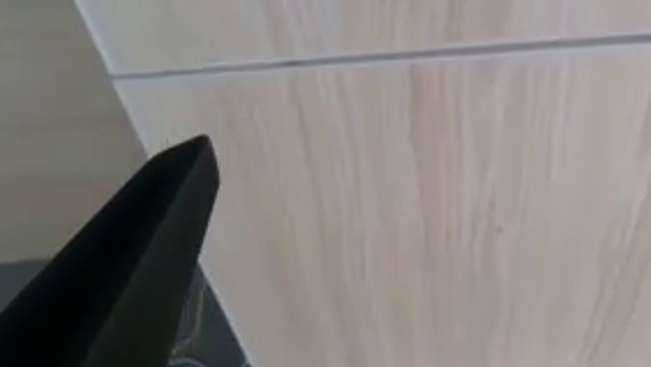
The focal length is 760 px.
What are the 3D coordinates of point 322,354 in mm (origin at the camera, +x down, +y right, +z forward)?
(167, -2, 747)

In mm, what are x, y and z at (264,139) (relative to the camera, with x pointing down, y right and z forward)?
(-27, -37, 494)

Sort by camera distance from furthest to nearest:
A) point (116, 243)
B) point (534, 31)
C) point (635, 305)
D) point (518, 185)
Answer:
point (635, 305) → point (518, 185) → point (534, 31) → point (116, 243)

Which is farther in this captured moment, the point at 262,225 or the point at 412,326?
the point at 412,326

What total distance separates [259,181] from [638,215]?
295mm

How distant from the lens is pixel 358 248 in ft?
1.984

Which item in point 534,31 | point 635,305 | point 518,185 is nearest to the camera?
point 534,31

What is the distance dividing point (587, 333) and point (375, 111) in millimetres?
398

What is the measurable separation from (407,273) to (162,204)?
0.543m

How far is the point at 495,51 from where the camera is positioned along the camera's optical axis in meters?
0.432

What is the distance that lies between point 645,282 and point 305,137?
371 mm

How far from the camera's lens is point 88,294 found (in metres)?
0.091

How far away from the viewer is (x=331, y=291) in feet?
2.156

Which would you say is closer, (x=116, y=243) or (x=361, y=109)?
(x=116, y=243)

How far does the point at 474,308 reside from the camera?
2.265 ft

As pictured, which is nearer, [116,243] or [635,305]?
[116,243]

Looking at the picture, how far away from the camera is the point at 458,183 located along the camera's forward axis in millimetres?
537

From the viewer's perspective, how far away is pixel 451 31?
16.49 inches

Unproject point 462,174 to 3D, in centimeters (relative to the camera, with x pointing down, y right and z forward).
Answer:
(-0.6, 9.7, 52.7)

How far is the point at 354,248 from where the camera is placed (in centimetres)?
60.5

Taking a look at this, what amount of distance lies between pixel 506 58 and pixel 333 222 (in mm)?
199

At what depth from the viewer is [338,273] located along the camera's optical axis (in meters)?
0.633

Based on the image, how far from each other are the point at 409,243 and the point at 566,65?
0.700 ft
